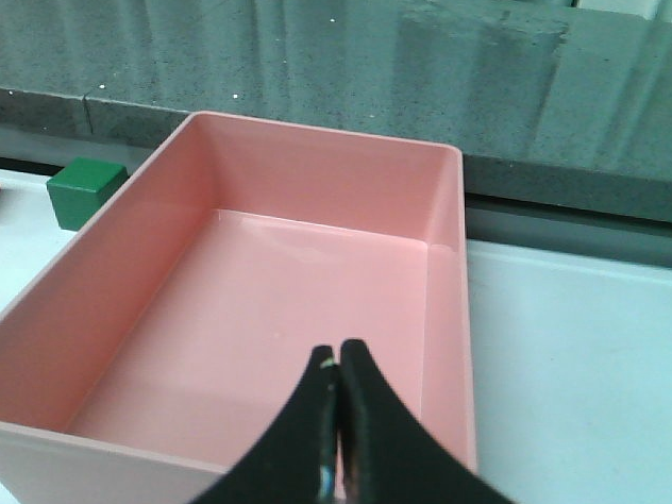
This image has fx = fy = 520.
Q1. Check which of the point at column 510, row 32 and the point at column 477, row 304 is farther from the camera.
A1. The point at column 510, row 32, it's more distant.

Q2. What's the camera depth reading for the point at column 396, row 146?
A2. 452 millimeters, roughly.

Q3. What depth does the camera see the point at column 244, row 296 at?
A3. Roughly 425 millimeters from the viewpoint.

